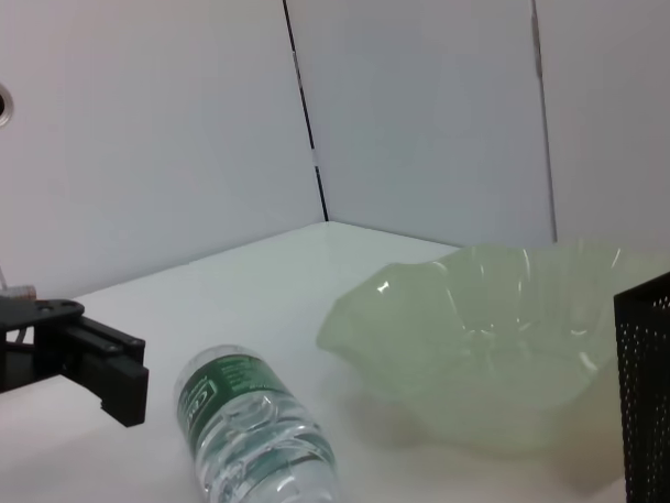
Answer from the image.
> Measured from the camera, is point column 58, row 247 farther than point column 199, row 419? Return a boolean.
true
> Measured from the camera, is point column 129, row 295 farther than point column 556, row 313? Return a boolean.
true
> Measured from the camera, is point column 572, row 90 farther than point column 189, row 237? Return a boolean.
false
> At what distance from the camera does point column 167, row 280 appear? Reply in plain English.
Roughly 77.5 centimeters from the viewpoint.
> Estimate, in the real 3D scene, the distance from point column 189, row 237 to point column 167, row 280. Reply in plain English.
8.7 centimeters
